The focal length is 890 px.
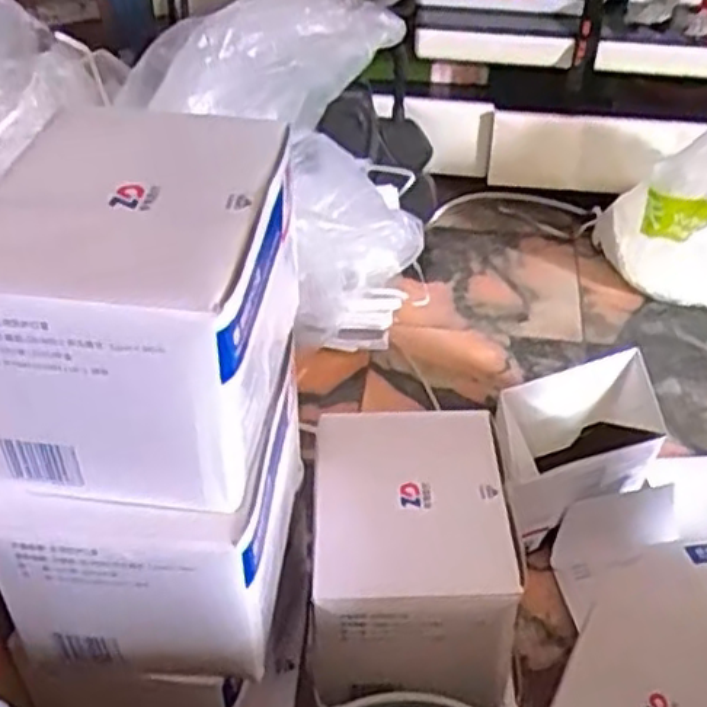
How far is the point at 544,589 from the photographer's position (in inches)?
47.17

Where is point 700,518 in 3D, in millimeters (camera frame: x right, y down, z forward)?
(497, 237, 1248)

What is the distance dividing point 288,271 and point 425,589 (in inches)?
12.04

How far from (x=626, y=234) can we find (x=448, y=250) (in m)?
0.357

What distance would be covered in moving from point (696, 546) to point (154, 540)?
876 mm

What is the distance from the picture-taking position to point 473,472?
0.892 metres

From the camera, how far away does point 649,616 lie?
94.3cm

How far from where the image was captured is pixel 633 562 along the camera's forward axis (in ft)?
3.944

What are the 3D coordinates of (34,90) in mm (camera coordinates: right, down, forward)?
(-552, -453, 1569)

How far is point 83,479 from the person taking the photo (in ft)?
2.038

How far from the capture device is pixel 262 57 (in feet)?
4.781

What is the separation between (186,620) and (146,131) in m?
0.371

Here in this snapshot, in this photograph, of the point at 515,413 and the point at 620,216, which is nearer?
the point at 515,413

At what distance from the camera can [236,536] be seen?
615 mm

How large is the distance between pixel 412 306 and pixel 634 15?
91.4 cm

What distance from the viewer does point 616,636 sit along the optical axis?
0.942m

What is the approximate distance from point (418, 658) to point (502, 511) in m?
0.159

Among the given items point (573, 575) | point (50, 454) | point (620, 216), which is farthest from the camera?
point (620, 216)

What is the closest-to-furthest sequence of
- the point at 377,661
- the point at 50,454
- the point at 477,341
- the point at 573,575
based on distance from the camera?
the point at 50,454, the point at 377,661, the point at 573,575, the point at 477,341

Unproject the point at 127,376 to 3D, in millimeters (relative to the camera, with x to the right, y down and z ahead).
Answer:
(-141, 14, 557)

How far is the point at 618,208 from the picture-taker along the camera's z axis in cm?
184.4

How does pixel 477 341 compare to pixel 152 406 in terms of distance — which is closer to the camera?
pixel 152 406

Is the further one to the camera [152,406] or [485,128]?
[485,128]
